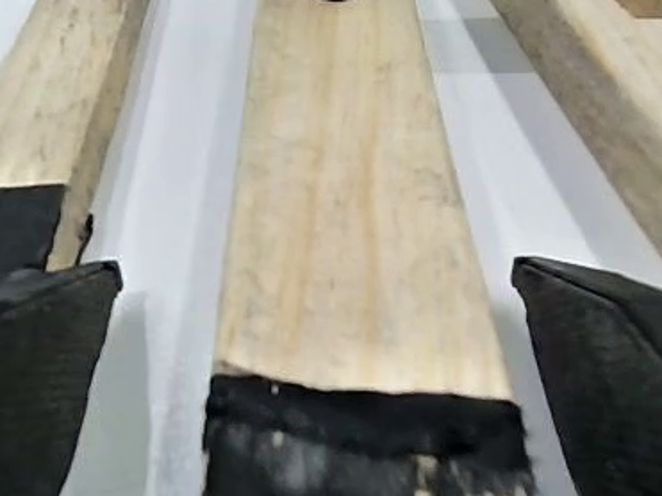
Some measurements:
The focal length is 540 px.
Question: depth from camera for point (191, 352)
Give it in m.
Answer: approximately 0.102 meters

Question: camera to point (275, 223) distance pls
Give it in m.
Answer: approximately 0.087 meters

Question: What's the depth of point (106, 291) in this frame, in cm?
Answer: approximately 9.0 centimeters

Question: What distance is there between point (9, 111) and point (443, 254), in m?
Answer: approximately 0.104 meters

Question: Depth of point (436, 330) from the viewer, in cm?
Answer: approximately 7.8 centimeters

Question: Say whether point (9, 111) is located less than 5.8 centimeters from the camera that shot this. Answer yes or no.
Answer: no

